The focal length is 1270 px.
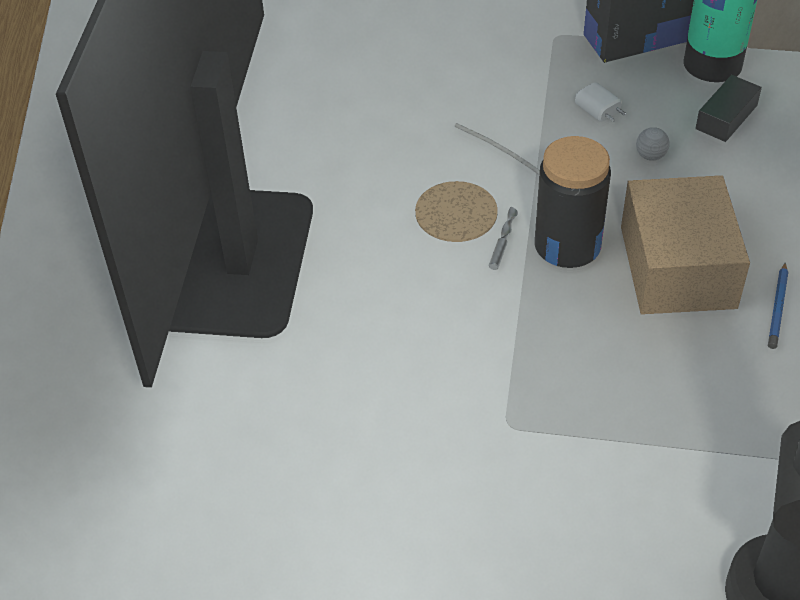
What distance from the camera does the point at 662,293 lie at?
1.36 metres

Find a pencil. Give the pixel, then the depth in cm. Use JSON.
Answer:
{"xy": [778, 307], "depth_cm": 137.9}

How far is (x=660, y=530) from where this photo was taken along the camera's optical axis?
121.6cm

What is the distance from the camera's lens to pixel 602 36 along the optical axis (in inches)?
65.11

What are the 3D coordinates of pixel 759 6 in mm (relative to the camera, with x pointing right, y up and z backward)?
(726, 592, -2573)

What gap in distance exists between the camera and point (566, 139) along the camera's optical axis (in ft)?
4.50

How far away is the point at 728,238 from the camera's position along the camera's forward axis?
4.452ft

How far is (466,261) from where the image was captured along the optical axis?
1451 mm

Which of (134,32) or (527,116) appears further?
(527,116)

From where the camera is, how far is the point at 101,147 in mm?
995

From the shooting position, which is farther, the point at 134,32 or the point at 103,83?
the point at 134,32

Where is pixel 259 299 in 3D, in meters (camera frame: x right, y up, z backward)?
(-0.155, 0.001, -1.409)

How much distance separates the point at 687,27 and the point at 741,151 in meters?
0.22

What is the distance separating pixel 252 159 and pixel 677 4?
582mm

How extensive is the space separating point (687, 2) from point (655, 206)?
390mm

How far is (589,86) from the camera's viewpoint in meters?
1.61

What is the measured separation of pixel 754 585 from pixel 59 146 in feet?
3.23

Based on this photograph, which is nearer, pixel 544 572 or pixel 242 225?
pixel 544 572
